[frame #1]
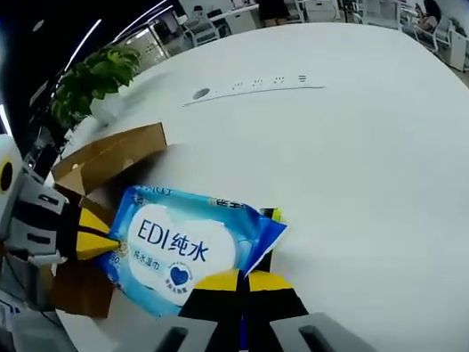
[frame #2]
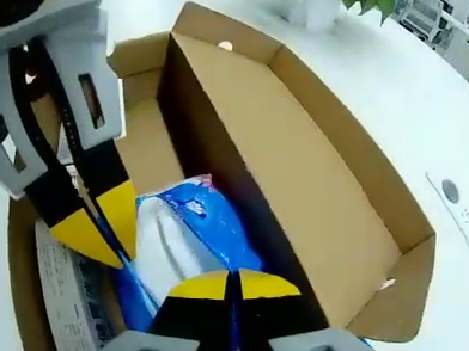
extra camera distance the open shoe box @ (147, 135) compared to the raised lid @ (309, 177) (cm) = 8.2
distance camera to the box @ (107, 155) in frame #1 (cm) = 18.7
